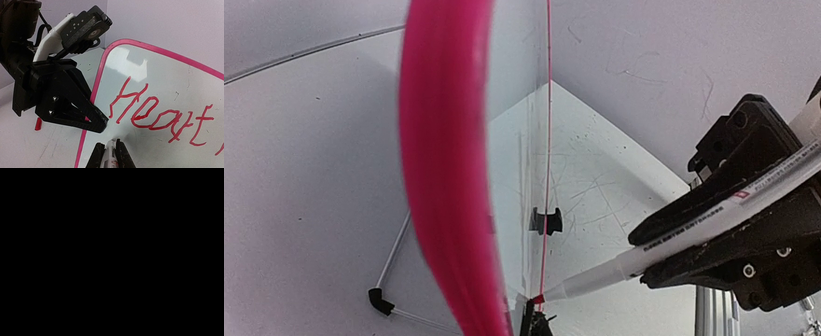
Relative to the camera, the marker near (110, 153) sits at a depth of 7.9 centimeters.
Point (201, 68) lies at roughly 9.6 centimeters from the camera.
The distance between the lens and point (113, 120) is 13.2 centimeters.
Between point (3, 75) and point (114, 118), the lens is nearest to point (114, 118).
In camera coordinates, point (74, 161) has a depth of 24.5 centimeters.
